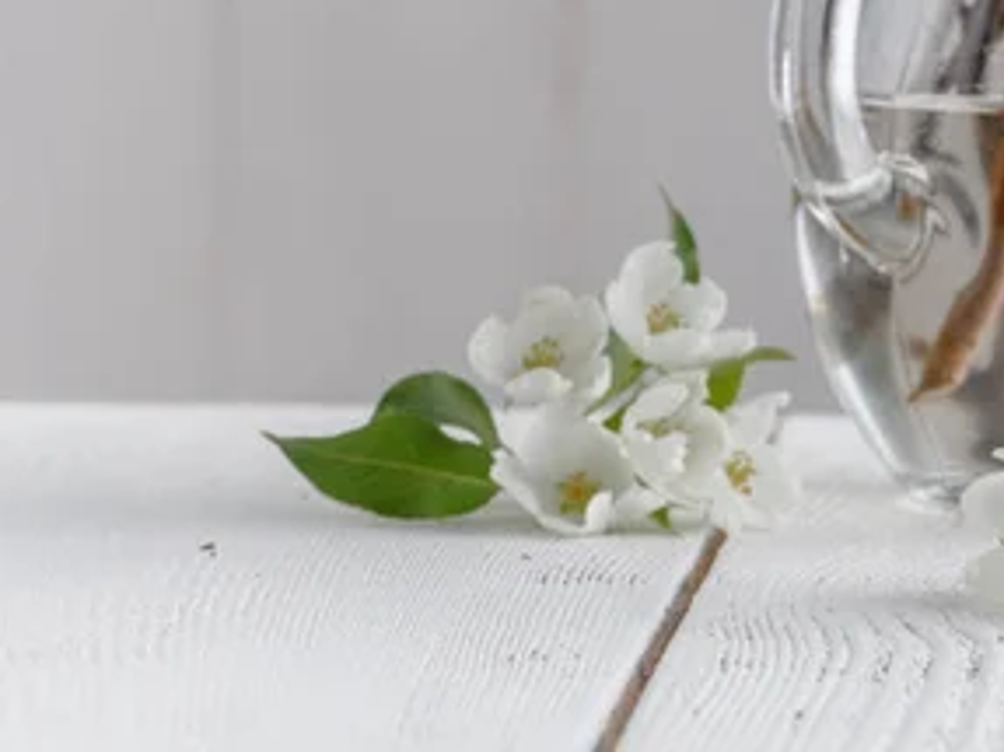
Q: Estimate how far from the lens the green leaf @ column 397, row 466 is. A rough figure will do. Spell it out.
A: thirty-nine inches
